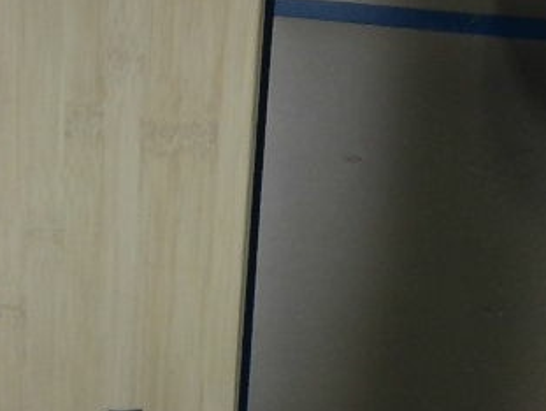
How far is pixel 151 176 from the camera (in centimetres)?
42.2

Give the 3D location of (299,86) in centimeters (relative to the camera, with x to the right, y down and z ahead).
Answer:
(1.3, -6.0, 41.0)

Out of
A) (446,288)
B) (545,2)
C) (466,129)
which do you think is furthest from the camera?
(446,288)

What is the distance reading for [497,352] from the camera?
17.31 inches

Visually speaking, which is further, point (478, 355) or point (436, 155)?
point (478, 355)

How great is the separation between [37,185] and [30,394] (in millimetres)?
127

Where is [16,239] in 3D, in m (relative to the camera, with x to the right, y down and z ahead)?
(-0.136, 0.018, 0.445)

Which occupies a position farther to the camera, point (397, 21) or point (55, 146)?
point (55, 146)

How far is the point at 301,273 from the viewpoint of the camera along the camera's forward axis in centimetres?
44.1

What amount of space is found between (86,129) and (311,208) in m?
0.12

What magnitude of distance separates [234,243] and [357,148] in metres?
0.08

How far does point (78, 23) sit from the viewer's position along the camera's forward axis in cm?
40.3

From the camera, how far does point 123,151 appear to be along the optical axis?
420 mm

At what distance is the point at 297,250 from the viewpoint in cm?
43.7

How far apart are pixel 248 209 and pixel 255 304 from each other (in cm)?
5.6

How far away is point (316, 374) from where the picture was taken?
0.46 m

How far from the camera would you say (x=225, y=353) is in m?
0.45

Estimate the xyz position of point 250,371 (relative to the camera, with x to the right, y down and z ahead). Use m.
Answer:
(-0.012, 0.091, 0.461)

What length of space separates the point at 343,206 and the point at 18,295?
0.18 m

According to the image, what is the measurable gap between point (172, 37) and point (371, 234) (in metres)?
0.14

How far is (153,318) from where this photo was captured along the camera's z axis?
45.1 cm

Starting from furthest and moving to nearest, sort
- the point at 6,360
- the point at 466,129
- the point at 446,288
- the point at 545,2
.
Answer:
the point at 6,360
the point at 446,288
the point at 466,129
the point at 545,2

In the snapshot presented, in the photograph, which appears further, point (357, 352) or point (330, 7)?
point (357, 352)
